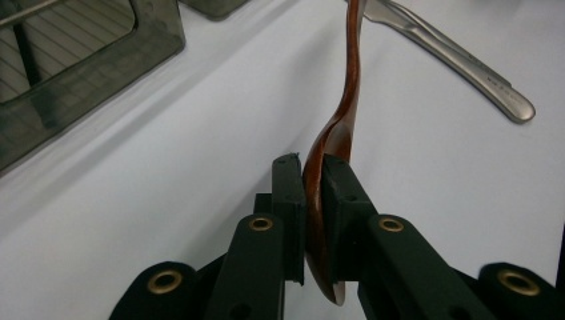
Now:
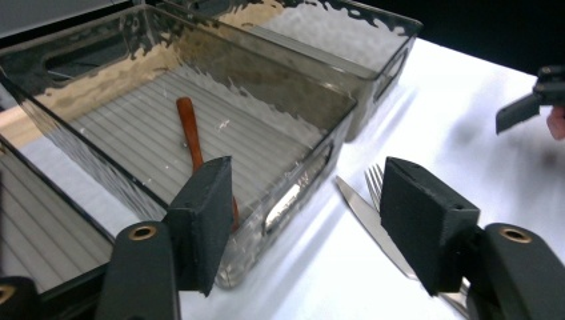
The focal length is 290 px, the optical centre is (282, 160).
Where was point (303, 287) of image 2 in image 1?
[280, 24]
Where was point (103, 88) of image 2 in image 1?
out of view
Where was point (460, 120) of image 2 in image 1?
out of view
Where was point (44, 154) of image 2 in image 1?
out of view
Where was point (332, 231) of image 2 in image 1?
out of view
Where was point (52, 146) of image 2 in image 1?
out of view
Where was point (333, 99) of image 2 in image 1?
out of view
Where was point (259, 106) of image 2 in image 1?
out of view
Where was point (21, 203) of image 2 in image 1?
out of view
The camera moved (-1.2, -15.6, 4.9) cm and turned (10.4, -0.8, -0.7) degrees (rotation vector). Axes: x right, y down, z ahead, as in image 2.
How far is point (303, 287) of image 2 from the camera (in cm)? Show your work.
Same point in image 1: (280, 24)
Lens distortion: small
Without the rotation = (280, 24) rotated by (-10.4, 0.8, 0.7) degrees = (285, 84)
Parallax in y = 84 - 287 = -203 px
Pixels from centre = 84 - 160 = -76 px
Depth = (focal length · move down - pixels from centre · move ahead) / parallax = (290 · (-15.6) - (-76) · 4.9) / (-203) = (-4524 - (-372.4)) / (-203) = -4151.6 / (-203) = 20.5 cm
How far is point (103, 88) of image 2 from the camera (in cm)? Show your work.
Same point in image 1: out of view, so can't triangulate
Depth by eye ≈ 30.9 cm
